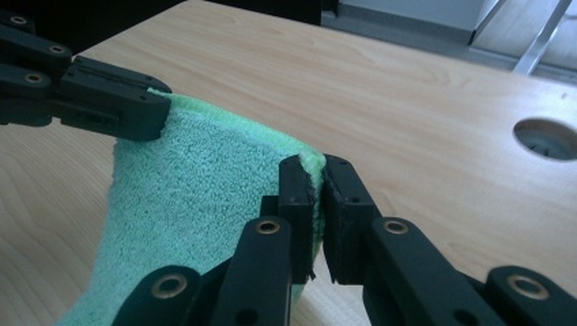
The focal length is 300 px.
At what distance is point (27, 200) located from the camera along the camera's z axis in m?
0.251

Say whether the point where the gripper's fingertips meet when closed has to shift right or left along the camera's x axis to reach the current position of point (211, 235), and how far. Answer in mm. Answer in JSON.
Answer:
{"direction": "left", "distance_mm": 37}

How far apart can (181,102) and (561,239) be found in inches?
9.37

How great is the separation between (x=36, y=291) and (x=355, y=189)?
9.23 inches

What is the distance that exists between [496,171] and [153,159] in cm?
23.8

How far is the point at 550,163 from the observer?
22.4cm

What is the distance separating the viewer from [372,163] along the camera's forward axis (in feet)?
0.790

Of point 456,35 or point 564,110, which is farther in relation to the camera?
point 456,35

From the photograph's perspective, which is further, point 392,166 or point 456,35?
point 456,35

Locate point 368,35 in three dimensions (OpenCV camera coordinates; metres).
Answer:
(0.420, -0.666, 1.548)

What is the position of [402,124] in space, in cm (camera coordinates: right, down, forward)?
(10.3, -3.5, 26.8)

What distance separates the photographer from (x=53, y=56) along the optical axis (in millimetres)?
124

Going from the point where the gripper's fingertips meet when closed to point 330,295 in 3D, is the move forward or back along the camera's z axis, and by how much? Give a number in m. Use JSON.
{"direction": "forward", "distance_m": 0.066}

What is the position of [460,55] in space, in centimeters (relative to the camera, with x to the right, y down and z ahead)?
(80.6, -50.3, 137.1)

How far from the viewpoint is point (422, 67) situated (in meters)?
0.321

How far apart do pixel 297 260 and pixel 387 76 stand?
286 millimetres

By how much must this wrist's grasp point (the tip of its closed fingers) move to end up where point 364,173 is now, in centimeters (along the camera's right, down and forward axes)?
(5.2, 0.2, 12.3)

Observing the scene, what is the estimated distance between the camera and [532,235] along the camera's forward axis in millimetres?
190

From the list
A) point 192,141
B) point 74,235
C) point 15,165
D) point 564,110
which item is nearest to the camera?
point 192,141

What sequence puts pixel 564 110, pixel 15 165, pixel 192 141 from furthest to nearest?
pixel 15 165
pixel 564 110
pixel 192 141

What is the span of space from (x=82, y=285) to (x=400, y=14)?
1721mm

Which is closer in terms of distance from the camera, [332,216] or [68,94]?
[332,216]

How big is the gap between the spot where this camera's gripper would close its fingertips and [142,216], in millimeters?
74

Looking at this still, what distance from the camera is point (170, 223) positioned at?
0.118 m

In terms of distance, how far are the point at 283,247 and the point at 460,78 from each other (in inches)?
12.52

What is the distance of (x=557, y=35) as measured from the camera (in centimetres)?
140.5

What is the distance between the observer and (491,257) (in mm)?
183
